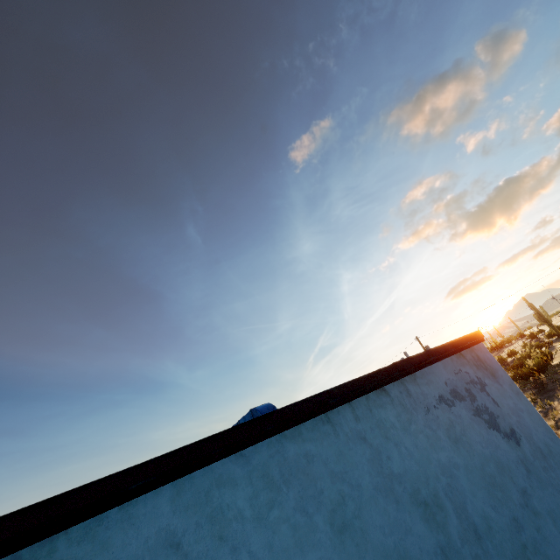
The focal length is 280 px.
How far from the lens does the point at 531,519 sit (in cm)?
412

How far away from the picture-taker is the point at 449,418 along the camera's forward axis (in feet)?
15.4

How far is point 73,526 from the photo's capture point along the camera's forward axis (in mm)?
2355

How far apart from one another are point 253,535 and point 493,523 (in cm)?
346

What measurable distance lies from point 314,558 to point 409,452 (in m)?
1.93

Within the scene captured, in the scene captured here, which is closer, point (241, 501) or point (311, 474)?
point (241, 501)

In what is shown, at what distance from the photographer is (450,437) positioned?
4.45 metres

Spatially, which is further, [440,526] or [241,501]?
[440,526]

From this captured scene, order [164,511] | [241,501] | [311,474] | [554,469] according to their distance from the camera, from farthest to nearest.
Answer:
[554,469] → [311,474] → [241,501] → [164,511]

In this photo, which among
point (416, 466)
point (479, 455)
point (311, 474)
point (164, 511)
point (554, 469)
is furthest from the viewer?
point (554, 469)

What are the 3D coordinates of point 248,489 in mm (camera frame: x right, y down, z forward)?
(-345, 2263, 3023)

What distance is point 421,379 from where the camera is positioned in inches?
196

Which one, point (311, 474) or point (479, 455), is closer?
point (311, 474)

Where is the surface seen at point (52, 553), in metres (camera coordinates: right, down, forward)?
(-1.84, 2.21, 2.26)

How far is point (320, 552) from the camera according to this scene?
293cm

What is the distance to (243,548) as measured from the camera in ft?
8.93

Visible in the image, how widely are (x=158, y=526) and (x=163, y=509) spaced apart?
4.7 inches

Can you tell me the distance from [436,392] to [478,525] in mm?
1765

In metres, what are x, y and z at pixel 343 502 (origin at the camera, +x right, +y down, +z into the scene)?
(0.75, 2.63, 3.30)

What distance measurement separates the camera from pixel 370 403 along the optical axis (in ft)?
14.0

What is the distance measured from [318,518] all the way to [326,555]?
30 cm

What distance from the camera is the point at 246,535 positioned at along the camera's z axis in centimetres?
279

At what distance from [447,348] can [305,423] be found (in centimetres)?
366
